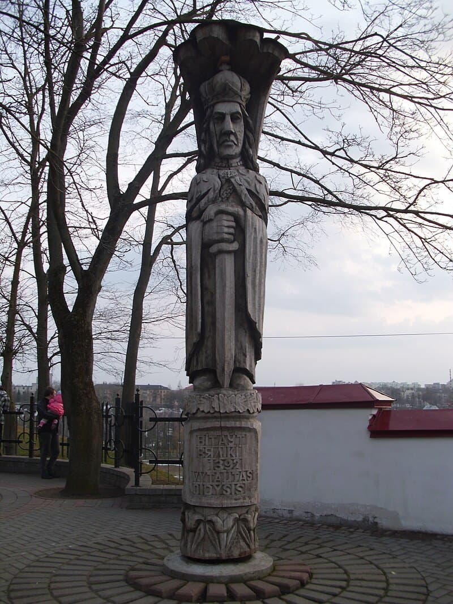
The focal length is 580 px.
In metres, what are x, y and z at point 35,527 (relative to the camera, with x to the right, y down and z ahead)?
(-2.16, 2.56, 6.54)

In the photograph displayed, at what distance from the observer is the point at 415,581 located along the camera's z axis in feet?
14.2

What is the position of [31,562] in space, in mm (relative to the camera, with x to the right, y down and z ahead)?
(-1644, 2202, 4887)

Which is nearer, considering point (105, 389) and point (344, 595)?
point (344, 595)

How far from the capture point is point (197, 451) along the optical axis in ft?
14.6

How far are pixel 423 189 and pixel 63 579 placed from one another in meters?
8.44

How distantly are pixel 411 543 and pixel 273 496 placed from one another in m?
1.94

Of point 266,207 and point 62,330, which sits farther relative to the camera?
point 62,330

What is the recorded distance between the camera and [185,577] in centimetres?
412

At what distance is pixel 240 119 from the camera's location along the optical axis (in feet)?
16.0

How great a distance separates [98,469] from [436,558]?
5607mm

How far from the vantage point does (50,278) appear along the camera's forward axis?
9.70m

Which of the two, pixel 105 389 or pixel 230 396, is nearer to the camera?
pixel 230 396

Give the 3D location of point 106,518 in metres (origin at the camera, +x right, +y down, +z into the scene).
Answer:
(-1.49, 2.69, 7.18)

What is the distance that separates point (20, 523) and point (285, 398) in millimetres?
3577

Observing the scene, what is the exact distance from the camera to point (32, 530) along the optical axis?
21.0ft

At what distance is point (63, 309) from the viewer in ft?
30.8

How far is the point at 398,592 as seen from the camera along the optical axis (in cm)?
404

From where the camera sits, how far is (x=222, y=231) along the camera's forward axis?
469cm

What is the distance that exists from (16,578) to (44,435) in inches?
251

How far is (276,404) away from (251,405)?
3076 mm

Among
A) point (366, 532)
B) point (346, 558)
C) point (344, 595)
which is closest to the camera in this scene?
point (344, 595)

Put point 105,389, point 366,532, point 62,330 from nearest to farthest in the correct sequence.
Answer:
point 366,532, point 62,330, point 105,389
